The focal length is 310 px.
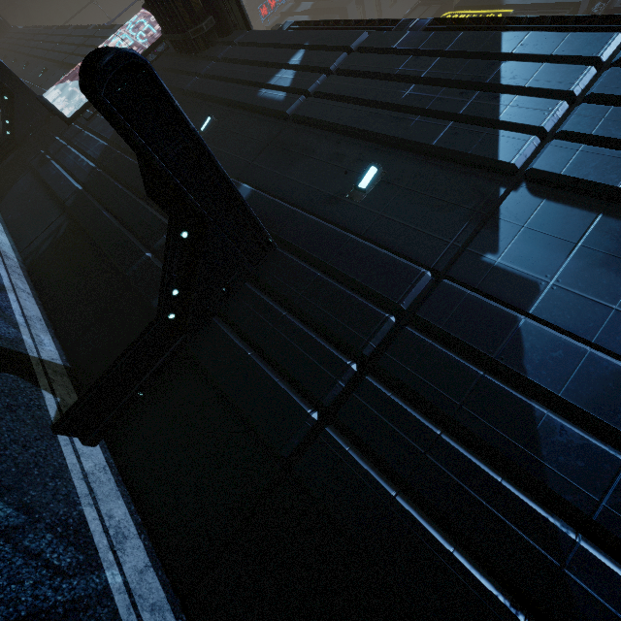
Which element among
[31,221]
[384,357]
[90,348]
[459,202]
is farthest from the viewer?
[31,221]

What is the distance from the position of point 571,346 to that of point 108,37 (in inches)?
1148

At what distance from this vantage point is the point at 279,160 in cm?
792

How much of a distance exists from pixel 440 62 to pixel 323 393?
25.9 ft

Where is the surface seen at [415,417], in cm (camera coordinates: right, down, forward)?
(137, 139, 403)

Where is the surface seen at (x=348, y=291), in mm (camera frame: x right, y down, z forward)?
(649, -321, 5262)

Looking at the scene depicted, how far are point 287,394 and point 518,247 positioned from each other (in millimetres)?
4216

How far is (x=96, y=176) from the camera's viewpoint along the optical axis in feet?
35.6

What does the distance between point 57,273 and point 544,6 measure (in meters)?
33.8

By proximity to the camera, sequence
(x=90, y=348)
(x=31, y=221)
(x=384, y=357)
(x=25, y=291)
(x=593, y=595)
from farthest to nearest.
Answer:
1. (x=31, y=221)
2. (x=25, y=291)
3. (x=90, y=348)
4. (x=384, y=357)
5. (x=593, y=595)

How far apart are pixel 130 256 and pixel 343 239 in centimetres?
561

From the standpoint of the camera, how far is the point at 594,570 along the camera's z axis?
9.62 feet

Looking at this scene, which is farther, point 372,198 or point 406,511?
point 372,198

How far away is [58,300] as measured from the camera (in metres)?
8.53

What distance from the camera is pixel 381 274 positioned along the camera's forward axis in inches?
203

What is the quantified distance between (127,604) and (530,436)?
5.14m

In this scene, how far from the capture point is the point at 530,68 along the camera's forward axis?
6094 mm

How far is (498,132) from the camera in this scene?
566 centimetres

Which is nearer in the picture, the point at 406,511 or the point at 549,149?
the point at 406,511

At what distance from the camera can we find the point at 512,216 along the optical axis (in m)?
5.05

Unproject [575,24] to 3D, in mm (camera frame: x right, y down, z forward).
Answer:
(5989, -6449, 7008)

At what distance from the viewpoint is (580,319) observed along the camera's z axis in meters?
4.07

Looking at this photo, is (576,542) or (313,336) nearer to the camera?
(576,542)
